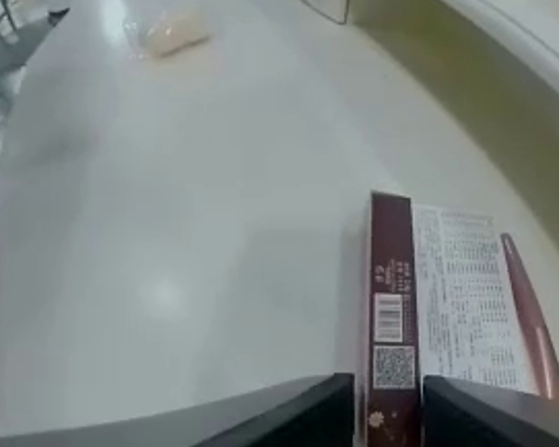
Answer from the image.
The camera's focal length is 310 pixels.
Find the distance between the white printed label at (458, 293) and the camera.
Answer: around 11.6 centimeters
Tell me the distance between the camera and the spot at pixel (260, 69).
Answer: around 23.4 centimeters
How far is the spot at pixel (149, 363) from me, looking through this camera?
Answer: around 13.0 centimeters
If you stretched a string from the white printed label at (458, 293) straight to the spot at pixel (475, 190), how long would it be?
Answer: around 7.5 centimeters
Depth estimate for the spot at pixel (527, 342), please.
Answer: around 10.3 centimeters
What's the depth of the spot at pixel (172, 141) in this frame?
Answer: around 19.8 centimeters
